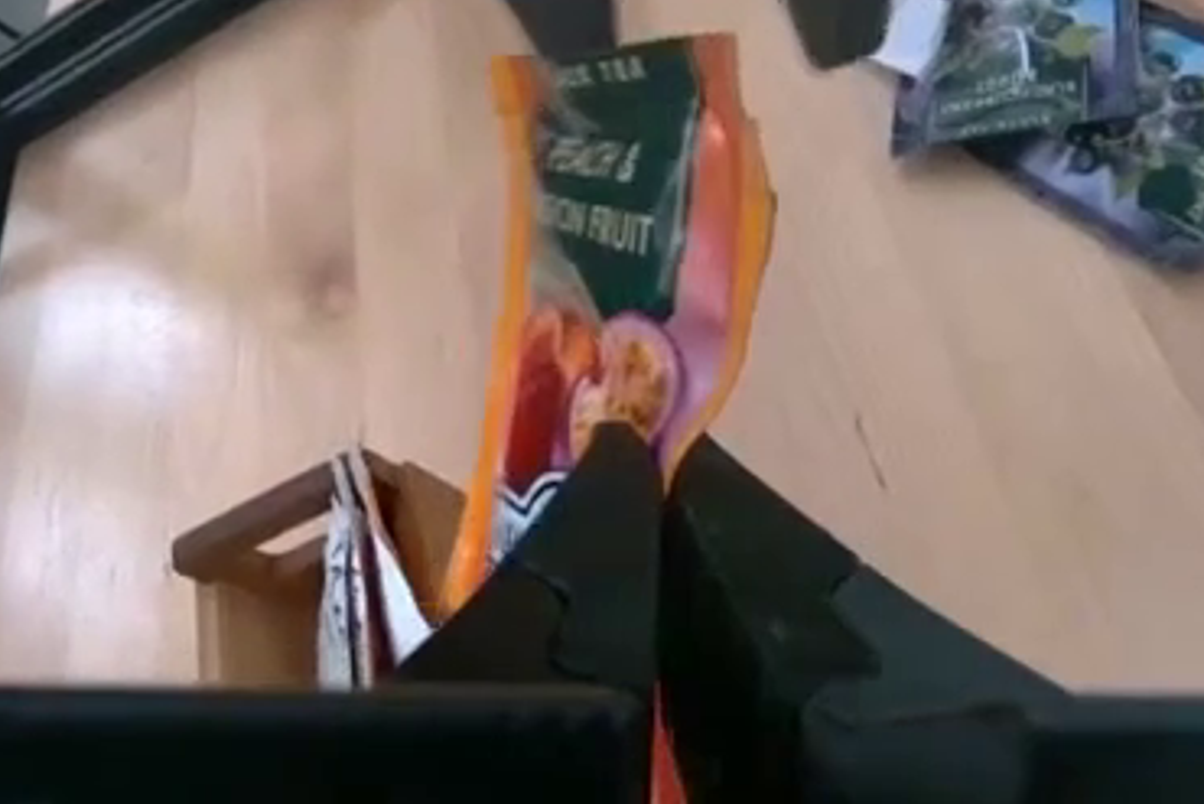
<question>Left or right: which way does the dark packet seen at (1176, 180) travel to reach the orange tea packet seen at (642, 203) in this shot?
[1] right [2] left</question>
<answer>2</answer>
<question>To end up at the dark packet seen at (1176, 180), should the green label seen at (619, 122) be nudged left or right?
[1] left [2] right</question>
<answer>2</answer>
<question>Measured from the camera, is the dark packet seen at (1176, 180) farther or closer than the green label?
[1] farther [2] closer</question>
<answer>1</answer>
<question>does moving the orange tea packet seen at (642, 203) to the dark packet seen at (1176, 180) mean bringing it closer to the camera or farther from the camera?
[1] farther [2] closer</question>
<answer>1</answer>
